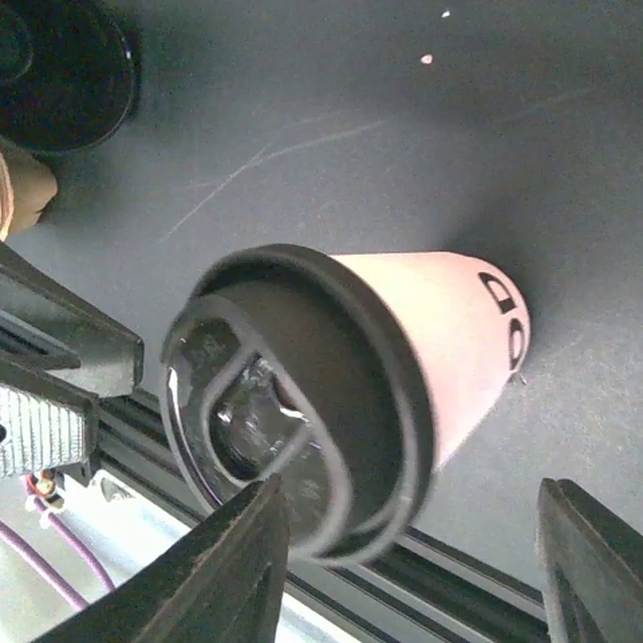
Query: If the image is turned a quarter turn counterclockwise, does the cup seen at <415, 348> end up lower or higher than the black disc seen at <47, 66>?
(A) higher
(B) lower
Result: (A)
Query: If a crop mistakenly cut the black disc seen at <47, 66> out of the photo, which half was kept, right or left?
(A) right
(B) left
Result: (A)
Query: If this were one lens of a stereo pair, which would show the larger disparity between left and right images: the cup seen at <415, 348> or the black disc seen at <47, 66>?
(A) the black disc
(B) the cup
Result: (B)
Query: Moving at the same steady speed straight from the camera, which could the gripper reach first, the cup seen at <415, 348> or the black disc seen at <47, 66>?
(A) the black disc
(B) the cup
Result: (B)
